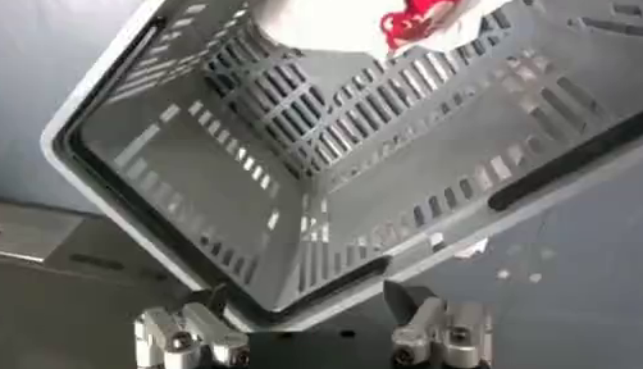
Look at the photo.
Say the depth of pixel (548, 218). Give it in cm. Somewhere near 63 cm.
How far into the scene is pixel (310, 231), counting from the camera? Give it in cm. Around 53 cm.
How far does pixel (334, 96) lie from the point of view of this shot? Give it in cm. Maybe 55 cm.
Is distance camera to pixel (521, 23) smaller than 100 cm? yes
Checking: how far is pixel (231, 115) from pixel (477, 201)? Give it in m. 0.34 m or so.
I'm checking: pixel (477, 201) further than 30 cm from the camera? yes
